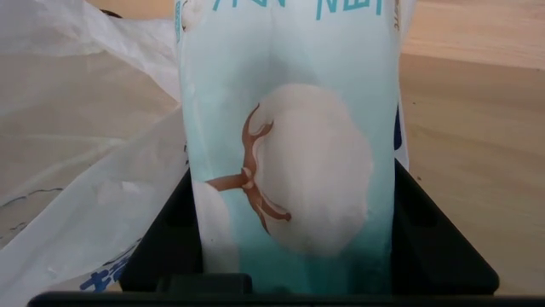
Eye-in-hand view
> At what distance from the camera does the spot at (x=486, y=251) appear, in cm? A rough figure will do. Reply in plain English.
The spot at (x=486, y=251) sits about 18 centimeters away.
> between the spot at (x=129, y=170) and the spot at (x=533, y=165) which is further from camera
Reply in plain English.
That would be the spot at (x=533, y=165).
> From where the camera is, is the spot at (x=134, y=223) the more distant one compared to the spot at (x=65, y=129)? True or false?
false
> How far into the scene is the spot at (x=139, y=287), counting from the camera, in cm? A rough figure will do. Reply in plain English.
That's 6 centimeters.
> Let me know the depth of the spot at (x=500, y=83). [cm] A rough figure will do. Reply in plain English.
37 centimeters.
